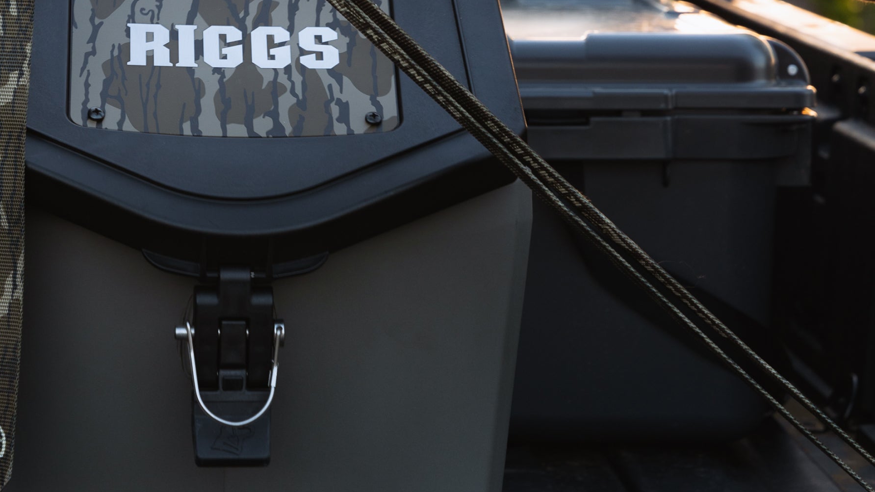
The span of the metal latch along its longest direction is 11.4 centimetres.
